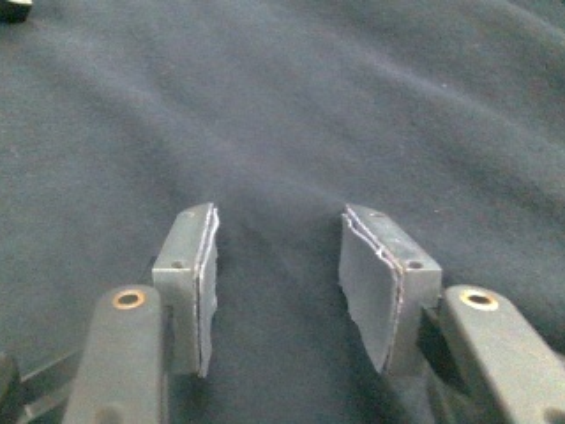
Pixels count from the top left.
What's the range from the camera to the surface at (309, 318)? Maybe 114 mm.
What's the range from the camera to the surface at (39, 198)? Maybe 131 mm.
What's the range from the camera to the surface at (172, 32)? Maybe 182 mm.
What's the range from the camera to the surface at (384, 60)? Maybe 185 mm.
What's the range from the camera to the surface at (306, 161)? Maybe 155 mm.
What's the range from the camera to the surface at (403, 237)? Maybe 88 mm.
